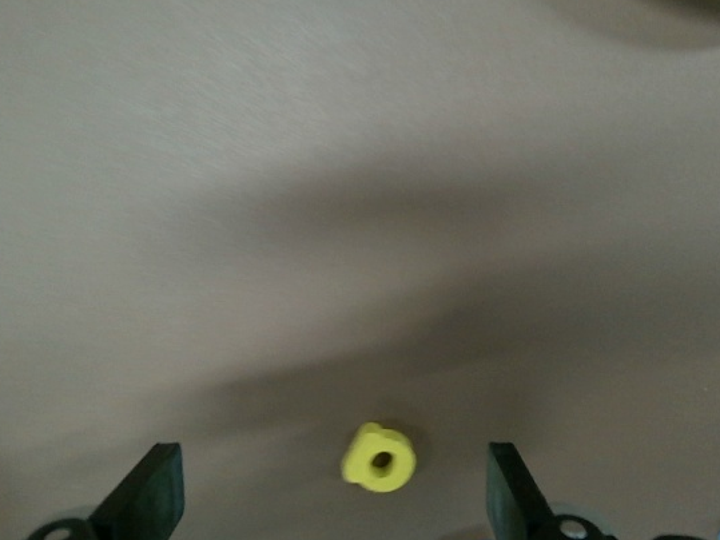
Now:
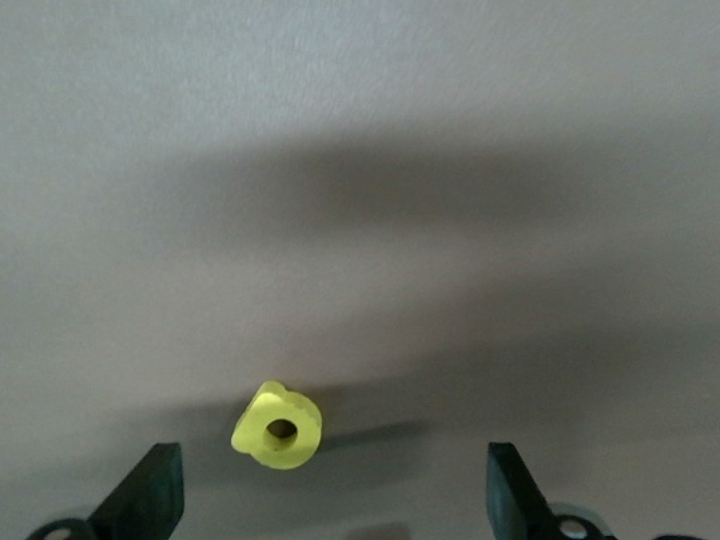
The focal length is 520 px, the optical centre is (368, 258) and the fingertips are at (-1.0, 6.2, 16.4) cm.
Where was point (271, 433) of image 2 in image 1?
[374, 465]
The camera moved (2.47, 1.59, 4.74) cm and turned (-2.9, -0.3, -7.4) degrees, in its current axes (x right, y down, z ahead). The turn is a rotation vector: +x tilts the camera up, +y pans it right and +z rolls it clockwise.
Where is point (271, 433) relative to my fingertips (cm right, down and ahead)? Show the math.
Match in image 1: (374, 465)
Lens distortion: small
Corrected for the turn = (374, 465) rotated by (2.9, 0.3, 7.4) degrees = (352, 434)
Parallax in x = 352 − 271 = 81 px
Pixels from centre = 352 − 368 = -16 px
Depth = (focal length × move right − pixels from centre × move ahead) / parallax = (520 × 2.47 − (-16) × 4.74) / 81 = (1284.4 − (-75.84)) / 81 = 1360.24 / 81 = 16.8 cm
Right of the camera = (x − centre x) × depth / focal length = (271 − 368) × 16.8 / 520 = -3.1 cm
Down from the camera = (y − centre y) × depth / focal length = (433 − 258) × 16.8 / 520 = 5.7 cm
Offset = (right, down, depth) − fingertips = (-3.1, 5.7, 16.8) − (-1.0, 6.2, 16.4) = (-2.1, -0.5, 0.4) cm
Would the fingertips close on that exact spot? maybe
